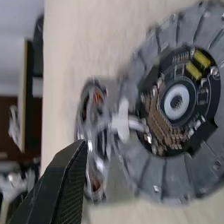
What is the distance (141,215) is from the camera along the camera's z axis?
170 mm

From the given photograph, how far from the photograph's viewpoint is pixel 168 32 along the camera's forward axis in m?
0.13

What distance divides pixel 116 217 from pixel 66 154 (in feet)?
0.44

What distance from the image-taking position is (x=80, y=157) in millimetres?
95

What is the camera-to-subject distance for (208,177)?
93 mm

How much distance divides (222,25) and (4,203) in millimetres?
279

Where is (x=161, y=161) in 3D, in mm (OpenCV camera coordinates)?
(21, 21, 119)

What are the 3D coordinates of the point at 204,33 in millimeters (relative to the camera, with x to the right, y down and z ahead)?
(36, -31, 106)

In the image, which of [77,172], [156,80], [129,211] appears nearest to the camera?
[77,172]

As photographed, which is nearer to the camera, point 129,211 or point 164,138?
point 164,138

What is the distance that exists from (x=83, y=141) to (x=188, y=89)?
4.7cm

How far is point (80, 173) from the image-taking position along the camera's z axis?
0.309 ft

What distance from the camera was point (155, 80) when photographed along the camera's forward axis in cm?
13.2

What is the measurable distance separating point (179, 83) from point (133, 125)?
3.4 centimetres

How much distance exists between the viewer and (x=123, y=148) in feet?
0.47

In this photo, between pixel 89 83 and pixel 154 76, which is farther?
pixel 89 83

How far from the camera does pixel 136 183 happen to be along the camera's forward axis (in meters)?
0.13
